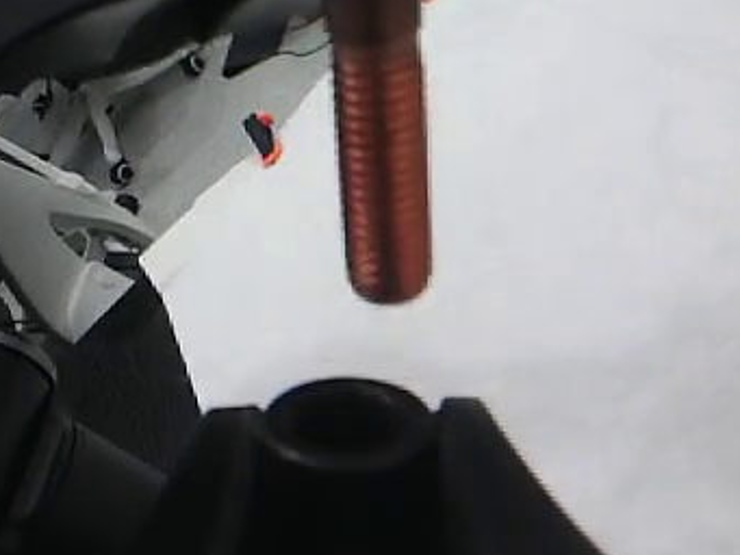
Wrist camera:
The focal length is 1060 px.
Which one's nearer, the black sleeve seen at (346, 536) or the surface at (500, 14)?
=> black sleeve seen at (346, 536)
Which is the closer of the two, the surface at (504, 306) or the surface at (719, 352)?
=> surface at (719, 352)
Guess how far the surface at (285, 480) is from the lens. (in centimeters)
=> 10.2
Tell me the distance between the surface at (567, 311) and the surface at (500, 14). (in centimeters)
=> 24.1
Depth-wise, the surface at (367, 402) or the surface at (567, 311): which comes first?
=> surface at (367, 402)
